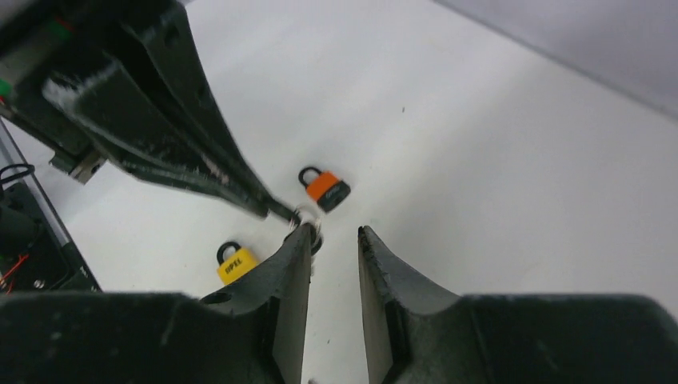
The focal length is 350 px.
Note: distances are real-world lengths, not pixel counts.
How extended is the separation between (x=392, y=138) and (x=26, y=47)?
0.434 meters

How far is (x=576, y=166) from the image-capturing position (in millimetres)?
451

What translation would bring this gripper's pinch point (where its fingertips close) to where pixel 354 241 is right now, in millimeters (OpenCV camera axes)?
(23, 43, 283)

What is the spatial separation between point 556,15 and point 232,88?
520 millimetres

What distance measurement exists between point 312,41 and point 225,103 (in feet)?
0.624

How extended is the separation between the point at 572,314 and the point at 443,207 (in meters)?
0.425

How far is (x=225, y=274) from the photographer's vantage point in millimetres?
404

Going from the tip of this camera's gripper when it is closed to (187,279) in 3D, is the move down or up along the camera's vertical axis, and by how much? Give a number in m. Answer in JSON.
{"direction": "down", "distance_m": 0.091}

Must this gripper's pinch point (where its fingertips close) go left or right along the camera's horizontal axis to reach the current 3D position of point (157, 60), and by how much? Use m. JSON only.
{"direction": "left", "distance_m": 0.061}

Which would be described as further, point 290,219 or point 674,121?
point 674,121

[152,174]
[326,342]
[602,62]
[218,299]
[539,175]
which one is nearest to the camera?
[218,299]

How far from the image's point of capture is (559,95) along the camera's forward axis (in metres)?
0.506

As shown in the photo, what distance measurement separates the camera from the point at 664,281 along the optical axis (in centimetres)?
37.9

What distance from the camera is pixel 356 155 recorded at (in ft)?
1.610

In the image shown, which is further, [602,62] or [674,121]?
[602,62]

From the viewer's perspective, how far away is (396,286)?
0.273 feet

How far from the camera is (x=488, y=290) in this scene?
0.391 m

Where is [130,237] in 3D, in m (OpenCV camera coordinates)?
(-0.280, 0.060, 0.465)

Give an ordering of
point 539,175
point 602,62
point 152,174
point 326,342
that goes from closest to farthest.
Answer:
1. point 152,174
2. point 326,342
3. point 539,175
4. point 602,62

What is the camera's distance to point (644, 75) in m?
0.490

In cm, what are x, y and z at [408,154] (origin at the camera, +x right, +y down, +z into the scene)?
(10.1, -5.5, 48.4)

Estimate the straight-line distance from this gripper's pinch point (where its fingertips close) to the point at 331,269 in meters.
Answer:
0.281

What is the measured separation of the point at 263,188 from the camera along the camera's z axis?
0.633ft

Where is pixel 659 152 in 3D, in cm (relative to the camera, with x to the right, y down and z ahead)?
(42.2, -5.4, 45.0)

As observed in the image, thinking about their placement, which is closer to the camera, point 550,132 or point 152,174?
point 152,174

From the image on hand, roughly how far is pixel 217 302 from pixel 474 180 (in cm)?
43.9

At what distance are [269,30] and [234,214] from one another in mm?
369
